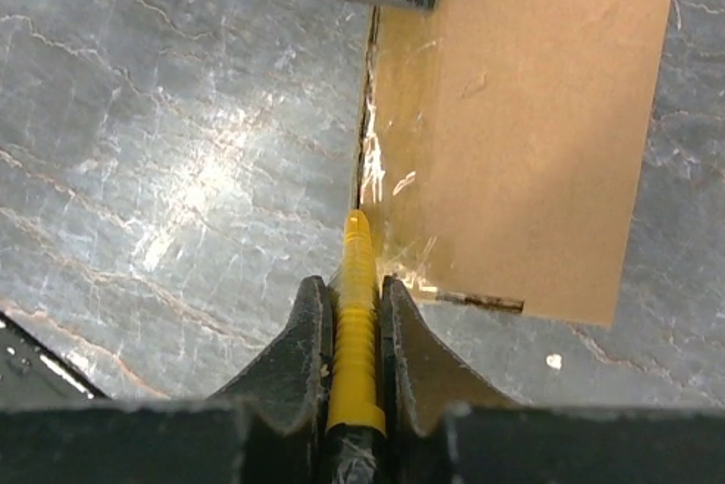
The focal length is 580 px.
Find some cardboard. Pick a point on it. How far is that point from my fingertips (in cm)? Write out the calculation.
Where the fingertips would meet: pixel (359, 293), depth ≈ 14.9 cm
Cardboard: pixel (509, 96), depth ≈ 18.8 cm
Forward = object depth − fingertip depth = 18.8 − 14.9 = 3.9 cm
Right of the fingertips ≈ 4.9 cm
Down from the fingertips ≈ -6.0 cm
Distance = √(forward² + right² + down²) = √(3.9² + 4.9² + (-6.0)²) = 8.7 cm
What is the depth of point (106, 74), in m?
0.251
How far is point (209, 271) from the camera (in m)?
0.260
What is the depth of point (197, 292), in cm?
26.2
